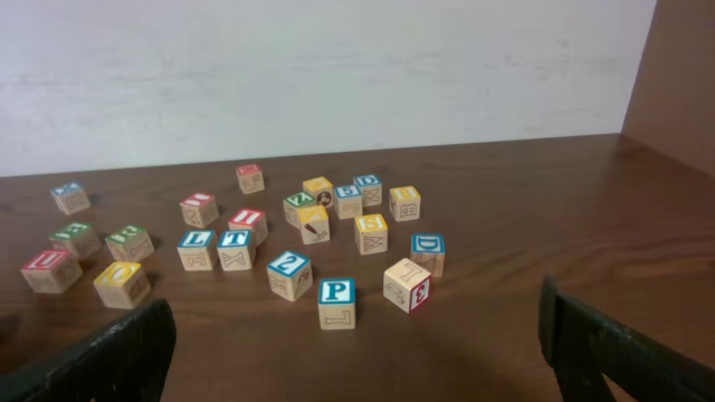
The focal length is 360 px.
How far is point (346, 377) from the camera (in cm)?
26.4
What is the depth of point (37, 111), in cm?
54.1
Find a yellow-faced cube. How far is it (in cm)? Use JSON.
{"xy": [371, 225], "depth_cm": 38.1}
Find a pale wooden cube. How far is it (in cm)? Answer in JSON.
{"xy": [123, 286], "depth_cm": 31.3}
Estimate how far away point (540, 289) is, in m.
0.335
